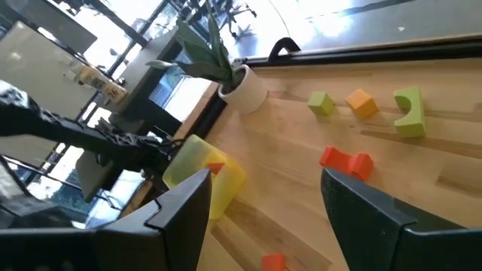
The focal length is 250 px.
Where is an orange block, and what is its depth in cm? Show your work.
Position in the image: (360, 102)
Edge pixels: (353, 92), (370, 114)
Size in the image = sqrt((370 - 353)**2 + (114 - 92)**2) = 28 px
Real size ~ 4.2 cm
Distance from the camera = focal length * real size / size in the image = 250 * 4.2 / 28 = 37.5 cm
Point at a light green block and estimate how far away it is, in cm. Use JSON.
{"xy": [410, 126], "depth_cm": 30.1}
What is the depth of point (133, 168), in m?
0.585
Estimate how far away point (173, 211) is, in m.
0.067
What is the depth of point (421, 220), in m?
0.061
